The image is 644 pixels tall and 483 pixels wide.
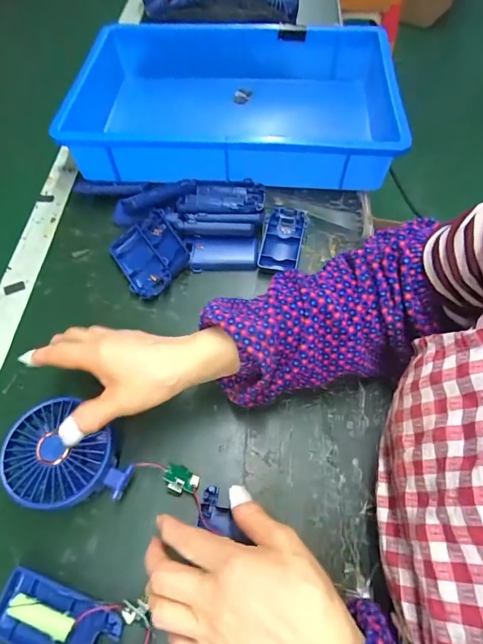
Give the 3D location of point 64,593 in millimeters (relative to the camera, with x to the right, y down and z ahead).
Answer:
(-131, 201, 290)

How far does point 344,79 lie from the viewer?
63.6 centimetres

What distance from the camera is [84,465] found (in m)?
0.31

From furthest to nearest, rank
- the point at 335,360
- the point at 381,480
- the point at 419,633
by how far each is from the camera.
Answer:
the point at 335,360 > the point at 381,480 > the point at 419,633

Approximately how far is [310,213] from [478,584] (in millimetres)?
410

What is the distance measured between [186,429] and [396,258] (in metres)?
0.24

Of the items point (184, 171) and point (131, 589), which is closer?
point (131, 589)

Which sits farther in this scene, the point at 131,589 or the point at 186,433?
the point at 186,433

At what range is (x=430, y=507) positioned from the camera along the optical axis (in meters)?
0.23

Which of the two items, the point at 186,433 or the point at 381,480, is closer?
the point at 381,480

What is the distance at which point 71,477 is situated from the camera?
309 millimetres

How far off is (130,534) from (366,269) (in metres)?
0.29

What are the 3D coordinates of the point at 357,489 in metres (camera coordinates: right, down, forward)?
(0.101, 0.146, 0.342)

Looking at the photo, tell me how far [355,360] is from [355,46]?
53.4 centimetres

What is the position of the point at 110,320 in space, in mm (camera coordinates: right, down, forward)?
(-146, -2, 440)

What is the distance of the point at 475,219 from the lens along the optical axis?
0.28m

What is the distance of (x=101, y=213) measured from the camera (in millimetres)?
516

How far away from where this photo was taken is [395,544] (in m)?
0.27

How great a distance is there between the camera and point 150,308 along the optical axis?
1.441 ft

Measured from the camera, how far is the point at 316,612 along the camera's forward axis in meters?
0.23

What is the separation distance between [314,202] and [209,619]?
45.3 centimetres

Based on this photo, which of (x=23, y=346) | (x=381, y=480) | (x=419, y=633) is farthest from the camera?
(x=23, y=346)

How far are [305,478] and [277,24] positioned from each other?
653mm
